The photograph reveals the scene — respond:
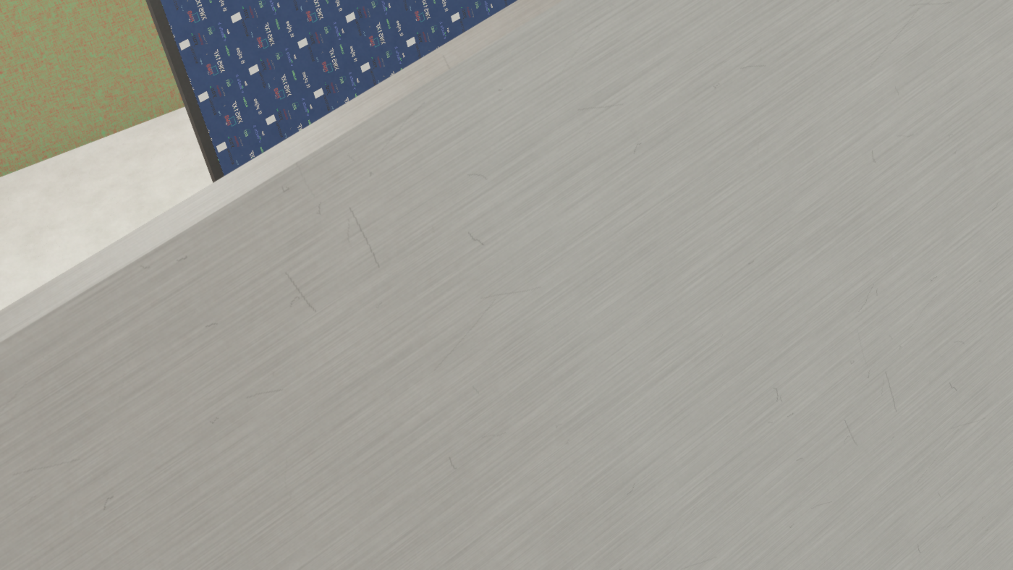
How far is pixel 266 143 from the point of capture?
1615 mm

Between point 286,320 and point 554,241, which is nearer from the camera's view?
point 286,320

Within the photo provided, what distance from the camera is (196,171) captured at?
3847 mm

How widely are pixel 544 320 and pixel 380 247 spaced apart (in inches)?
4.60

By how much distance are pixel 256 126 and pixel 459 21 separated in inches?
8.70

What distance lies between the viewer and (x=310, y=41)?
1.602 m

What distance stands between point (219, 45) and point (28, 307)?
0.848 metres

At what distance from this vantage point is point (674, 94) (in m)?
0.908

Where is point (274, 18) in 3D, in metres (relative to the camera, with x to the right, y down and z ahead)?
(-0.197, -0.226, 1.572)

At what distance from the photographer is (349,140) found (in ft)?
2.587

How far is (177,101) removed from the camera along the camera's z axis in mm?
4072

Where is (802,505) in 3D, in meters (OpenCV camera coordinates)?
(0.177, 0.131, 1.104)

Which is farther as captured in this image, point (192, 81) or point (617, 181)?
point (192, 81)

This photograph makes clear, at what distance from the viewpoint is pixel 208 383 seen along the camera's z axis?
2.576 feet

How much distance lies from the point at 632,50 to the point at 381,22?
31.09 inches

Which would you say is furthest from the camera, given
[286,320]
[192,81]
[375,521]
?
[192,81]

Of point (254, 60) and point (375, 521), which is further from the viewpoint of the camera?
point (254, 60)

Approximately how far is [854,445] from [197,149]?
295.7 cm

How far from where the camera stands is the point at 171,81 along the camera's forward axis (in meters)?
4.043

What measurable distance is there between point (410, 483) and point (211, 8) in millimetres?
751

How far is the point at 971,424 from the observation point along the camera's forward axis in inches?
47.08

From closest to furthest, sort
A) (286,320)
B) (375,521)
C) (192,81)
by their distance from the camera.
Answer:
(286,320) → (375,521) → (192,81)

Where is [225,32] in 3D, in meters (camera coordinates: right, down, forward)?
(-0.235, -0.211, 1.548)
